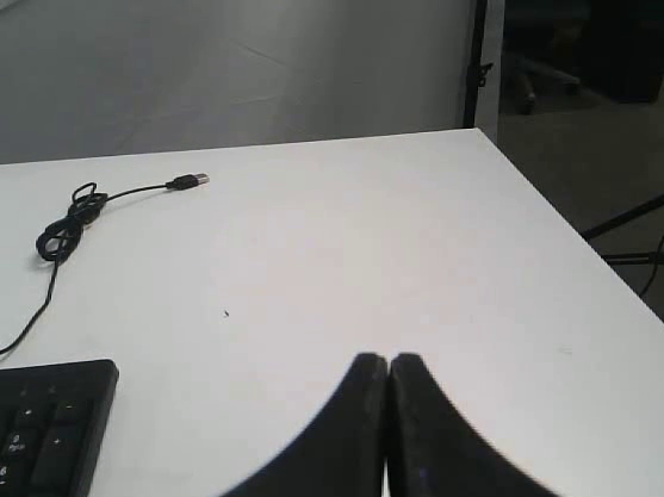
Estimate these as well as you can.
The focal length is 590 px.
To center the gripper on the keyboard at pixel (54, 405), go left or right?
left
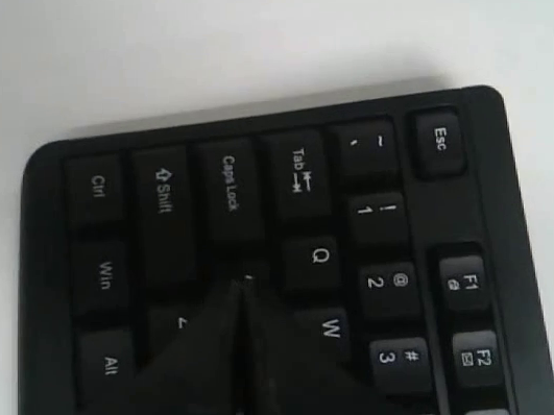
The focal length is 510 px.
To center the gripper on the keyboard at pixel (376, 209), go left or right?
right
